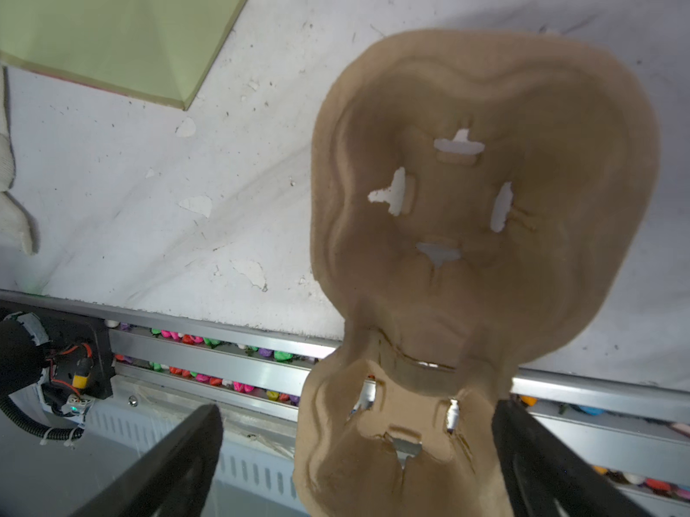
How far away does point column 99, row 298 sit from the point where this was shot, in millimeters? Digits only.
259
Along the viewing direction, how far away is the brown moulded-pulp two-cup carrier at column 484, row 179, in millimeters? Digits only.
121
Which one is deeper in the image, point column 14, row 116 or point column 109, row 140?
point column 14, row 116
Which one is closer up, the aluminium rail at column 214, row 357 or point column 688, row 123?
point column 688, row 123
Guess how far point column 92, row 207 is from the lens. Measure in millimeters. Digits only.
239
How far into the scene is point column 673, row 425, counting from the camera, in millimeters? Digits only.
129
how far away is the aluminium rail at column 214, row 357 from point column 14, row 116
Measure in millimeters. Digits only.
260
